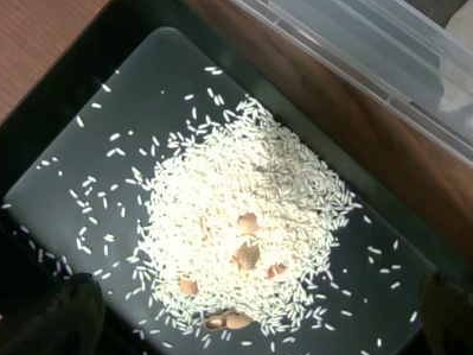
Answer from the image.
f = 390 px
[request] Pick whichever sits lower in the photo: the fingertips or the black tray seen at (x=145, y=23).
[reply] The fingertips.
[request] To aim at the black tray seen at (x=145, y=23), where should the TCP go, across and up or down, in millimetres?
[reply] left 67, up 43
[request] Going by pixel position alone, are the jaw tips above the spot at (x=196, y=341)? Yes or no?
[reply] Yes.
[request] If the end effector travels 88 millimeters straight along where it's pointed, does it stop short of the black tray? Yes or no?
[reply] Yes.
